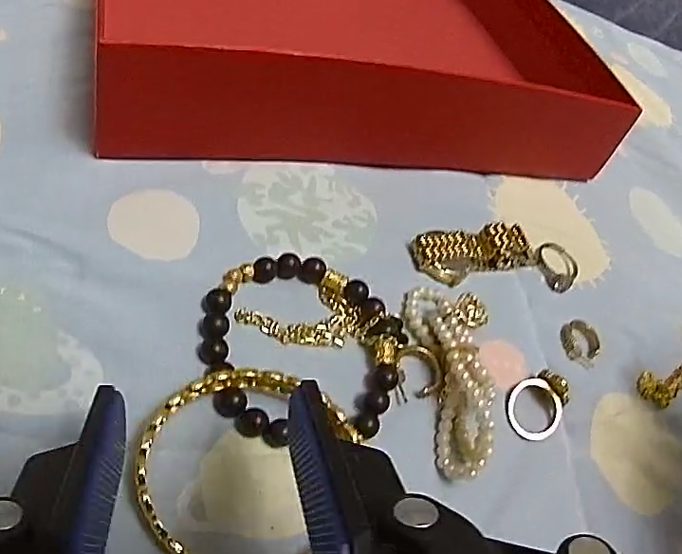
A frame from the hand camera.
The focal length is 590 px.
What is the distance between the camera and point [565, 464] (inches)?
7.3
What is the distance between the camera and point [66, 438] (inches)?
5.3
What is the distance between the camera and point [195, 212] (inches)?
7.5
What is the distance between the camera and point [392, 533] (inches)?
3.1
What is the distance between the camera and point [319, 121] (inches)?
8.1
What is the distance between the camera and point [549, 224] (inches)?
10.1
